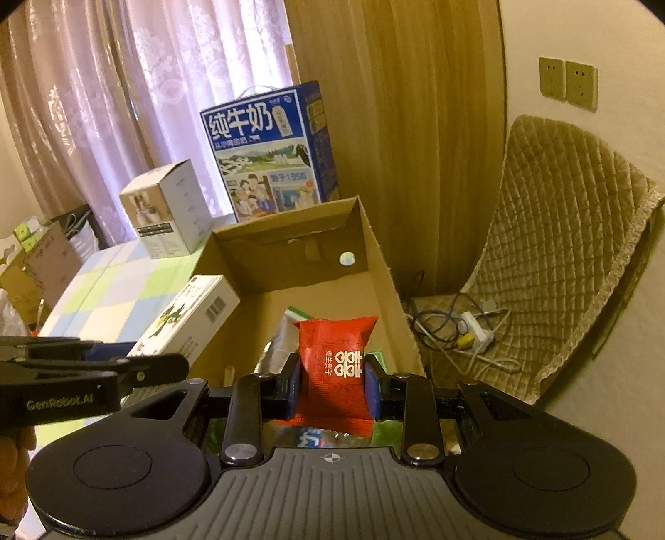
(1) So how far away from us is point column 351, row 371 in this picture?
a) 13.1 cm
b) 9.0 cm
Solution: a
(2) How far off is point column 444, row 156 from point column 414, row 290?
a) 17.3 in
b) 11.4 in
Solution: a
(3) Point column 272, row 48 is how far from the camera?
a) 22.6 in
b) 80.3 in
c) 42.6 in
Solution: c
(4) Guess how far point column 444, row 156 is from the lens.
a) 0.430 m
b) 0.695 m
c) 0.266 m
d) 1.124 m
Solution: b
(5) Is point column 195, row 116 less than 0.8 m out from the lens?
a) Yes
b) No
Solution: b
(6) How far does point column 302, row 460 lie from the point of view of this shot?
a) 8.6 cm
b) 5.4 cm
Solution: b
